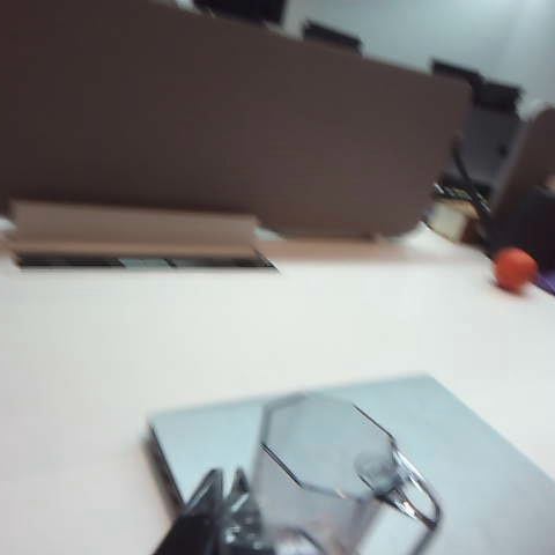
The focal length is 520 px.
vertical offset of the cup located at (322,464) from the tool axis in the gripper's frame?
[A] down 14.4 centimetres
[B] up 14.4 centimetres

A

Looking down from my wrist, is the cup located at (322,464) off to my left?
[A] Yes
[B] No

B

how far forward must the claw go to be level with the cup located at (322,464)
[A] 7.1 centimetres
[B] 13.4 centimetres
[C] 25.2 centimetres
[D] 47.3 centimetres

B

